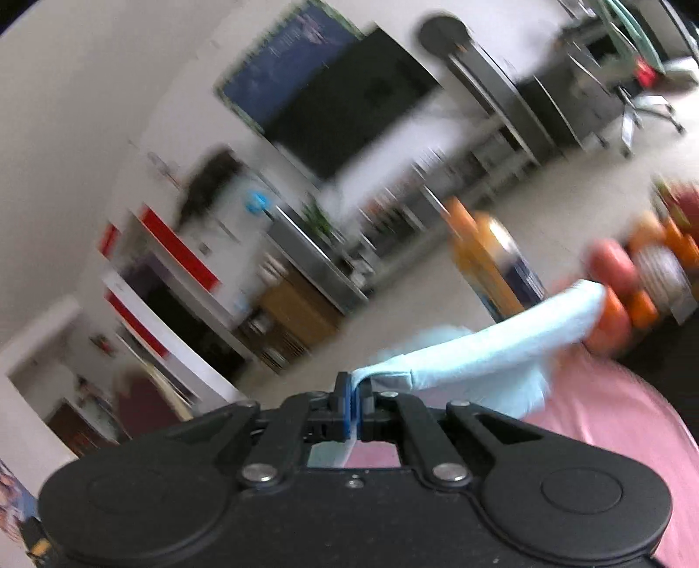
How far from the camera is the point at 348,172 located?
7.341 feet

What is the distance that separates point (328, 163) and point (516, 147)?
134.3cm

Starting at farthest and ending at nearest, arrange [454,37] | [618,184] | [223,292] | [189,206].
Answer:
[223,292] > [189,206] > [454,37] > [618,184]

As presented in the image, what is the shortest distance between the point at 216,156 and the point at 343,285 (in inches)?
56.20

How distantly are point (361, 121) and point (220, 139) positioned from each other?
1.134 meters

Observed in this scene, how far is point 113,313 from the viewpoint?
307.7 centimetres

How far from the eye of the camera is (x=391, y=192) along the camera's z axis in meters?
2.181

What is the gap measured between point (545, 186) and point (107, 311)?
450.5 cm

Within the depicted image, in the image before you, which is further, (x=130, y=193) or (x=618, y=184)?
(x=130, y=193)

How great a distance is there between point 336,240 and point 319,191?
15.92 inches

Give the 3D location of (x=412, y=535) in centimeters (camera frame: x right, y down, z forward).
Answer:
(0.9, 3.7, 4.1)

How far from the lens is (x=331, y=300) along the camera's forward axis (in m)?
2.548

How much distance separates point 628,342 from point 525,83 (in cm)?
202.9

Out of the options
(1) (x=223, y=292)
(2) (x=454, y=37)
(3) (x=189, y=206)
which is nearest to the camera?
(2) (x=454, y=37)

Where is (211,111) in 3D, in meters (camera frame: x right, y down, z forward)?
(-1.167, -1.531, 2.091)

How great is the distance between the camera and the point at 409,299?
2.039m

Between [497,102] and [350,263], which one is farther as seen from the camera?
[350,263]

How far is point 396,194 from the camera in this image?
214.8 cm

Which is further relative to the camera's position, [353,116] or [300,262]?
[300,262]

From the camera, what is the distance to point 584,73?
1247mm

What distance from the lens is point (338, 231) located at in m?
2.408

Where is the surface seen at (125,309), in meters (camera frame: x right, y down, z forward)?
(-2.689, 0.084, 3.090)

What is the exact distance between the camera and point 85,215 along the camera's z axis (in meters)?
2.298
